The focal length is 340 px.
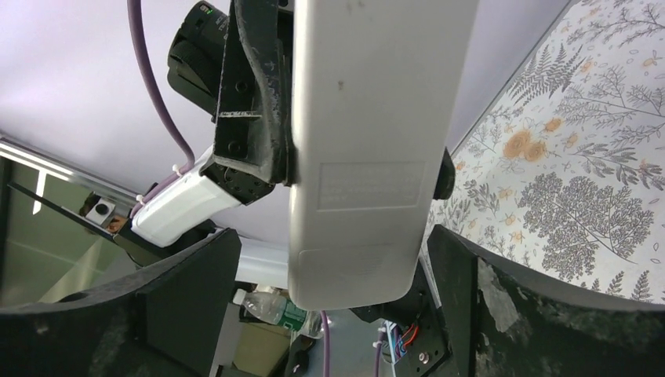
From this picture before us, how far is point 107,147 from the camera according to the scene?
2.354 feet

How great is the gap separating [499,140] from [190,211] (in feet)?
1.48

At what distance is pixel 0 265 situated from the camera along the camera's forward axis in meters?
2.38

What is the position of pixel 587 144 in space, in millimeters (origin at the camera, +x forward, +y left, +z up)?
(373, -280, 53)

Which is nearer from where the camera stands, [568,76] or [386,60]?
[386,60]

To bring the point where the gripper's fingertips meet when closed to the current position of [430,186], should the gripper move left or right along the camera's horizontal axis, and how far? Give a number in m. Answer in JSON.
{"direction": "right", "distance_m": 0.034}

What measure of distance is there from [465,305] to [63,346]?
100 millimetres

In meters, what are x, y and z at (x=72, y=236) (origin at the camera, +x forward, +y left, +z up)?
(2.340, 1.836, -0.309)

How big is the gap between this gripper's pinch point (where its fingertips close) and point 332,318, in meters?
0.71

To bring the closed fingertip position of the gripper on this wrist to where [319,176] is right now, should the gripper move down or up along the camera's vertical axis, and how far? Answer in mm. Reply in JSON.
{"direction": "up", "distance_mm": 23}

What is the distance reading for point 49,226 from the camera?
7.544ft

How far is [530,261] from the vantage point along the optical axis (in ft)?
1.23

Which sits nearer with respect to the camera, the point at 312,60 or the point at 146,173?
the point at 312,60

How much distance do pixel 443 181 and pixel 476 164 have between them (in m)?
0.47

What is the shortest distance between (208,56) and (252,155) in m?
0.13

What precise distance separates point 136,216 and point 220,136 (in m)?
0.33

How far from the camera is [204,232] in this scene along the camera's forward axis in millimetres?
478

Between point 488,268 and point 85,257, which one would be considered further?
point 85,257

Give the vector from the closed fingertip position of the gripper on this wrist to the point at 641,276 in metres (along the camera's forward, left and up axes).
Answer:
(0.125, -0.251, -0.050)

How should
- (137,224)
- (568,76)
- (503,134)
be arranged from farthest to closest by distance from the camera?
(503,134)
(568,76)
(137,224)

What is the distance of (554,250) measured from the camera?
0.35 metres

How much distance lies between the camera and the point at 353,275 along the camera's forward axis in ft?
0.43

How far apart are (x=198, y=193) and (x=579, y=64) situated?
1.622 ft

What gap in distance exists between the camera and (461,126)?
68.6 cm

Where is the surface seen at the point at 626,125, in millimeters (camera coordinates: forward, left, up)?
(342, -297, 68)

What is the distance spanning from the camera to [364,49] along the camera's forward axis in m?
0.09

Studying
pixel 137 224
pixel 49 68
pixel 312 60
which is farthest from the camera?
pixel 49 68
